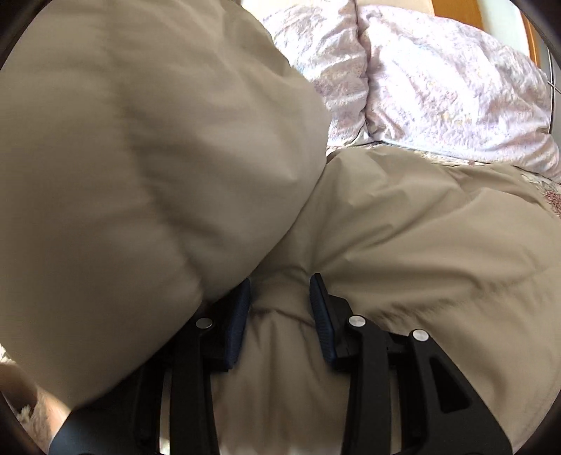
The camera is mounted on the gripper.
<question>Roughly how far is pixel (376, 114) from pixel (396, 76) in the actual scene?
a: 26 mm
b: 50 mm
c: 94 mm</question>
<answer>c</answer>
<question>Pixel (350, 328) to pixel (373, 59), how far?
a: 4878 mm
b: 461 mm
c: 1012 mm
d: 2221 mm</question>
<answer>b</answer>
<question>Of pixel (396, 118) and pixel (338, 359), which one is farther from the camera?
a: pixel (338, 359)
b: pixel (396, 118)</question>
<answer>b</answer>
<question>How far away does pixel (376, 114) sit from the point where this was shot?
a: 334 mm
b: 77 mm
c: 37 mm
d: 160 mm</question>
<answer>a</answer>
